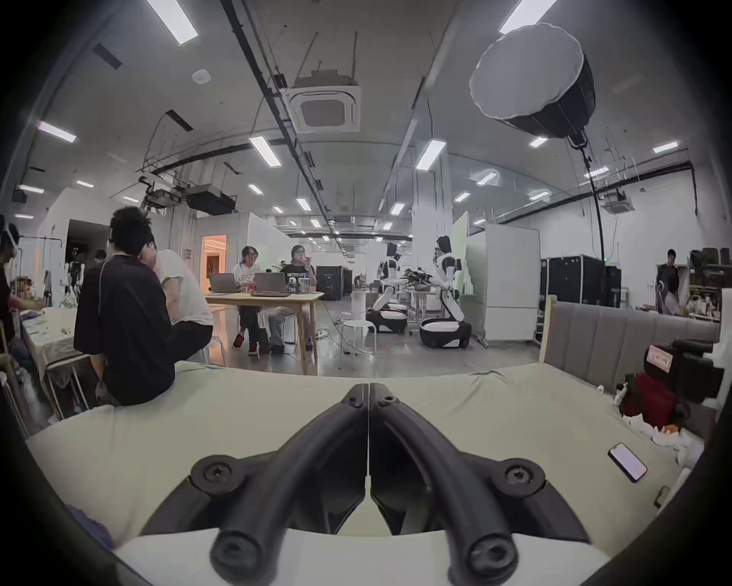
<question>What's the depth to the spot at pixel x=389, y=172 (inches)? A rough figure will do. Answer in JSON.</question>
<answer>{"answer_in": 253}</answer>
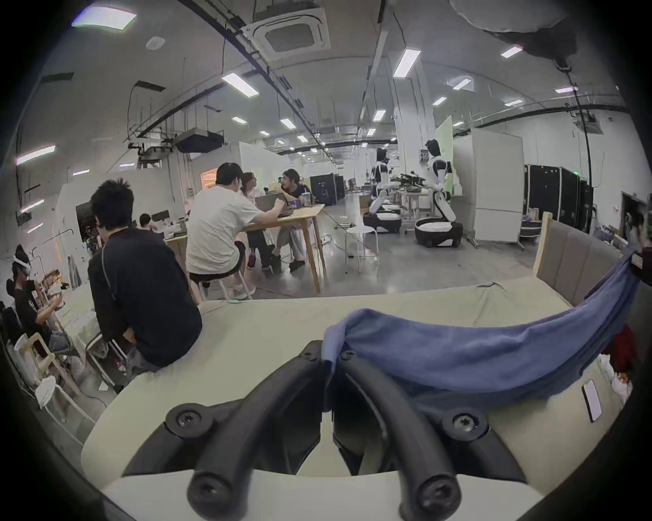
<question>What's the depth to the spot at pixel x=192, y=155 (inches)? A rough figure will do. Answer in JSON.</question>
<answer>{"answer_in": 211}</answer>
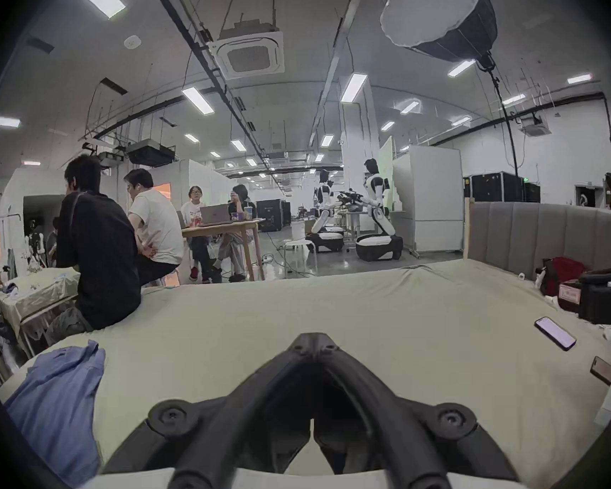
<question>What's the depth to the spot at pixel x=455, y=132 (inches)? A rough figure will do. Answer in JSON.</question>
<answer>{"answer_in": 213}</answer>
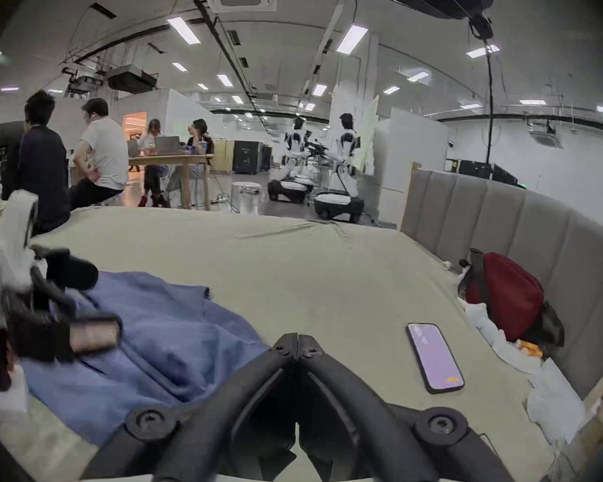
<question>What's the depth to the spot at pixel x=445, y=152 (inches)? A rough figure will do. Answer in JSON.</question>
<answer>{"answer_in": 97}</answer>
